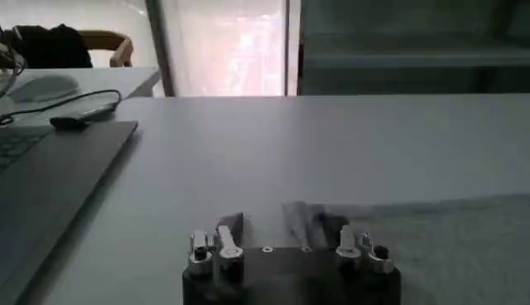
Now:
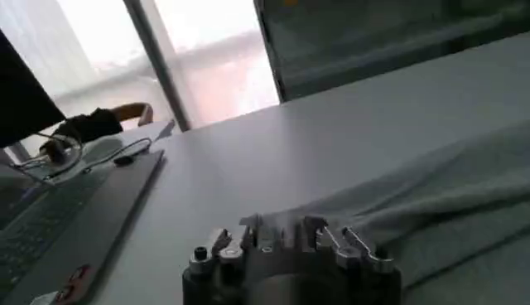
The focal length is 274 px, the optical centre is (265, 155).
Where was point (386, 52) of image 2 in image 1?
[426, 61]
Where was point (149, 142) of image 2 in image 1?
[118, 98]
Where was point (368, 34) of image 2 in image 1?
[403, 33]
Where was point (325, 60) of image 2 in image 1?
[353, 48]
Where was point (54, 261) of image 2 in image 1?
out of view
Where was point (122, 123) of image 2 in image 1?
[90, 51]
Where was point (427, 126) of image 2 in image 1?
out of view
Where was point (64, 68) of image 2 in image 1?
out of view
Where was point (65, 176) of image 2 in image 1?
out of view
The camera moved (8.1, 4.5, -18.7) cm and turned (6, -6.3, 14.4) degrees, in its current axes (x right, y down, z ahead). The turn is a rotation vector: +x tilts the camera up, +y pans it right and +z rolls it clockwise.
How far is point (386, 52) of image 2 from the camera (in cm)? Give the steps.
Match in image 1: (426, 61)
Lens distortion: small
Corrected for the turn = (426, 61) rotated by (-6, 6.3, -14.4) degrees = (435, 45)
Parallax in x = 435 - 386 = 49 px
Pixels from centre = 435 - 265 = 170 px
Depth = (focal length * move right - pixels from centre * move ahead) / parallax = (274 * 8.1 - 170 * (-18.7)) / 49 = (2219.4 - (-3179)) / 49 = 5398.4 / 49 = 110.2 cm
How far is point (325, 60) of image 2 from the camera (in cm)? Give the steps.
Match in image 1: (353, 48)
Lens distortion: small
Corrected for the turn = (353, 48) rotated by (-6, 6.3, -14.4) degrees = (357, 55)
Parallax in x = 357 - 325 = 32 px
Pixels from centre = 357 - 265 = 92 px
Depth = (focal length * move right - pixels from centre * move ahead) / parallax = (274 * 8.1 - 92 * (-18.7)) / 32 = (2219.4 - (-1720.4)) / 32 = 3939.8 / 32 = 123.1 cm
